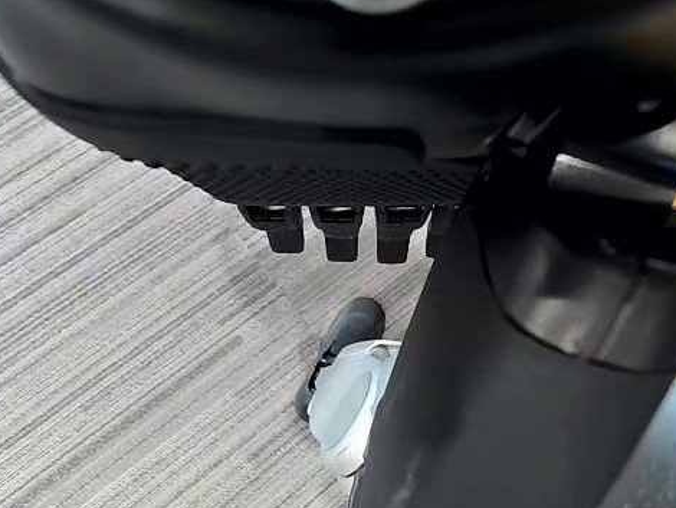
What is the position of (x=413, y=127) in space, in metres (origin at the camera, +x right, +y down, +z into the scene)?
(0.011, -0.018, 0.063)

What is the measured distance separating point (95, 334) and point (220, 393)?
17.2 centimetres

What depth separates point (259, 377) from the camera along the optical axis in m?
0.562

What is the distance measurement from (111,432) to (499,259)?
0.610m

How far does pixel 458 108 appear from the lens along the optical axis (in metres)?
0.060

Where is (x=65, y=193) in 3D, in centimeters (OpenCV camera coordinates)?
(-34.5, -7.5, 59.2)

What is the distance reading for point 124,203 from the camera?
23.32 inches

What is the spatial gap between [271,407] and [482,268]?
1.760ft

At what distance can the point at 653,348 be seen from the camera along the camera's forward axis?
0.197ft

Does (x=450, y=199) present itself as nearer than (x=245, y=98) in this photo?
No

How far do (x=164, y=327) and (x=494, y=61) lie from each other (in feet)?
1.902

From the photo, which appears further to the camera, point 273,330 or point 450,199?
point 273,330

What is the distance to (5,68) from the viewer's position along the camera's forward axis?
6.8 cm

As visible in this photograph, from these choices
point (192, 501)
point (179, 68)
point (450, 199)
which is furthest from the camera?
point (192, 501)

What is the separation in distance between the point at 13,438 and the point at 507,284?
26.54 inches

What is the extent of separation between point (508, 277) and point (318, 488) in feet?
1.847

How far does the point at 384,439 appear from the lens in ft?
0.306

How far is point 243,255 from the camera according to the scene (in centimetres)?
58.8

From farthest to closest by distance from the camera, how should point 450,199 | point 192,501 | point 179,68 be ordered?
point 192,501 → point 450,199 → point 179,68

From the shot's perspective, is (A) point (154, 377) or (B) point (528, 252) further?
(A) point (154, 377)

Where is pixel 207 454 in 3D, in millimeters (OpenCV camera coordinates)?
(-163, 252, 544)

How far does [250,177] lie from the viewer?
8.2cm

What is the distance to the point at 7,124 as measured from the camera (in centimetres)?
60.7
